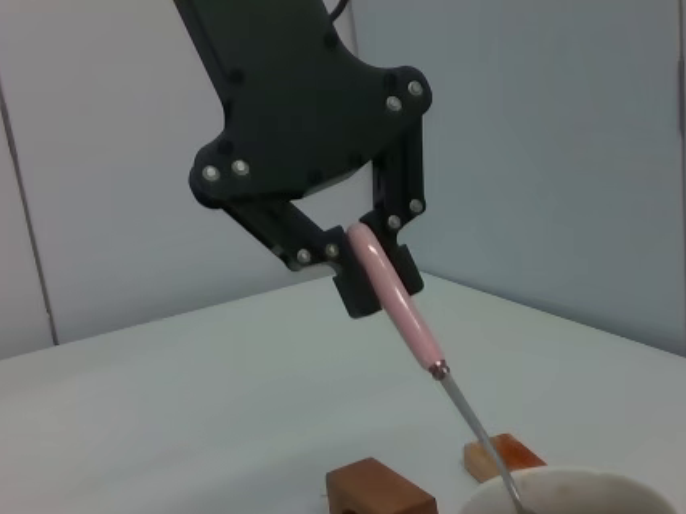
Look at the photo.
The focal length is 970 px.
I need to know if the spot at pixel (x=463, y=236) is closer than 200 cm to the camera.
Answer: Yes.
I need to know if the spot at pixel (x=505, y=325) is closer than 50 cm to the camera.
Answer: No.
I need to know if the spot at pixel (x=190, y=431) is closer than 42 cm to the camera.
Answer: No.
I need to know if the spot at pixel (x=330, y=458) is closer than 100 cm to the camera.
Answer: Yes.
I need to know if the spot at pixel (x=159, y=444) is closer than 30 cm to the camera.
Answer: No.
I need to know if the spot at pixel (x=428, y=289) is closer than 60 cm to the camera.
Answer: No.
